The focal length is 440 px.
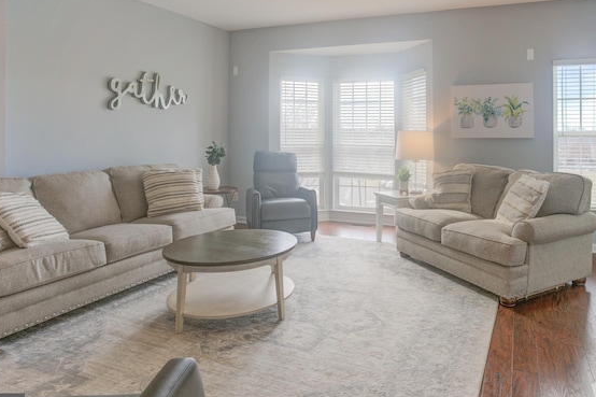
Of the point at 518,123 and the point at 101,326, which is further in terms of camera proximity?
the point at 518,123

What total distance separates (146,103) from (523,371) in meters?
4.40

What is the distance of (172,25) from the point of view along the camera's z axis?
5256mm

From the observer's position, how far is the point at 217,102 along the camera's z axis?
6152 millimetres

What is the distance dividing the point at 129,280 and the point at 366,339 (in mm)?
1849

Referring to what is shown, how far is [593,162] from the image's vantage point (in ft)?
15.6

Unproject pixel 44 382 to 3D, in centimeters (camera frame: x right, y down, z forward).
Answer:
(-124, 90, 215)

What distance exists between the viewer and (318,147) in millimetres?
6560

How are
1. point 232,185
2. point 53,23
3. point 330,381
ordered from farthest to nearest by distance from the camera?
point 232,185 → point 53,23 → point 330,381

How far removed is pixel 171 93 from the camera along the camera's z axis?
5.24m

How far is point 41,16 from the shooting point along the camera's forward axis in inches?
149

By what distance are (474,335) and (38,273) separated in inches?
105

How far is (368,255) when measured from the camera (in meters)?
4.55

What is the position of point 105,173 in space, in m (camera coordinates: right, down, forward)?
(-1.83, -0.24, 4.14)

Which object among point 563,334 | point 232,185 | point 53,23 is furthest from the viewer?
point 232,185

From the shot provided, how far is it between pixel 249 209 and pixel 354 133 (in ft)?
7.41

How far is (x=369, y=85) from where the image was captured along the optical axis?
631 centimetres

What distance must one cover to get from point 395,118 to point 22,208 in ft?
15.4

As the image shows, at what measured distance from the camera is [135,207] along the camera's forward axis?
4.11 metres

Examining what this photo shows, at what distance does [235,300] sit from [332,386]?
3.24ft

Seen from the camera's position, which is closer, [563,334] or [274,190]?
[563,334]

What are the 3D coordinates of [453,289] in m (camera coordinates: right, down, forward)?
(1.24, 0.73, 3.52)

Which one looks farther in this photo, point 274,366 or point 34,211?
point 34,211
